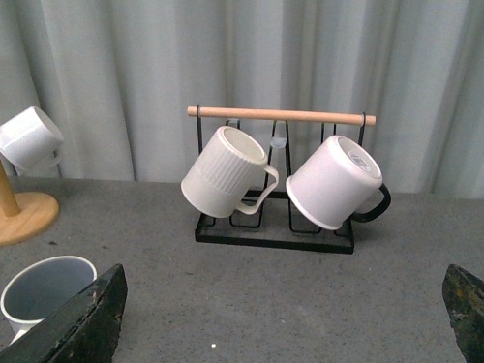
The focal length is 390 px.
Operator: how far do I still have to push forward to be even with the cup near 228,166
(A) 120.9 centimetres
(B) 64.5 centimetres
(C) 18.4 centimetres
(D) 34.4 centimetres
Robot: D
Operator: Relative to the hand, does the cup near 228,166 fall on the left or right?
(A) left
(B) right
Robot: A
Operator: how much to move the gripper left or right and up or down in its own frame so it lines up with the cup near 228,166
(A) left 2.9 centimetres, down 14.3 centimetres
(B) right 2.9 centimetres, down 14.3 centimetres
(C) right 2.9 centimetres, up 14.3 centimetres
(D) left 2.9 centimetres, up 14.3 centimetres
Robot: A
